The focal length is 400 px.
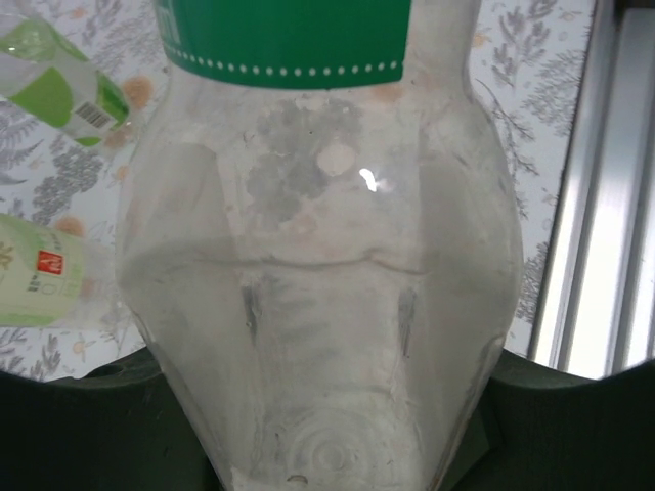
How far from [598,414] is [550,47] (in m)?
0.33

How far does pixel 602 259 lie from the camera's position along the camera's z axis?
0.25 m

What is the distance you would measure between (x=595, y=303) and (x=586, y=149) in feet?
0.34

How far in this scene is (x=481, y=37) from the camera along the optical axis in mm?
309

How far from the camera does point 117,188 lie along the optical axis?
352 mm

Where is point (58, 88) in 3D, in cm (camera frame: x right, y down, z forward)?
(-18.9, -11.3, 28.4)

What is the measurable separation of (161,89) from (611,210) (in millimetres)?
376

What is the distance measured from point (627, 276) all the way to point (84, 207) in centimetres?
42.1

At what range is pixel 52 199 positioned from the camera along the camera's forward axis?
36.6 cm

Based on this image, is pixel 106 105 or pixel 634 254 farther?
pixel 106 105

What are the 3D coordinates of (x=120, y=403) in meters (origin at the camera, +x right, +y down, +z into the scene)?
(-0.029, 0.023, 0.057)

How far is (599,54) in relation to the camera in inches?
11.22

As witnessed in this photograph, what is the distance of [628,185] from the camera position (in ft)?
0.85

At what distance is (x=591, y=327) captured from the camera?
0.24 meters

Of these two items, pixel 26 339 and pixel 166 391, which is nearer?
pixel 166 391

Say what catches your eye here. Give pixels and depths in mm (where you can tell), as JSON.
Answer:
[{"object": "clear bottle", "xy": [317, 256]}, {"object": "red-marked bottle", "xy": [41, 281], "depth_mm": 223}, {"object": "barcoded bottle", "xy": [61, 82], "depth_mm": 282}, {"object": "green label", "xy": [287, 41]}, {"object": "metal rail", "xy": [604, 225], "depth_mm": 256}, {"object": "floral table", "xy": [532, 123], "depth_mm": 283}]

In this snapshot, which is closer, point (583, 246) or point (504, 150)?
point (583, 246)

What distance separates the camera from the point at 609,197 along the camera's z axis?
0.852 ft
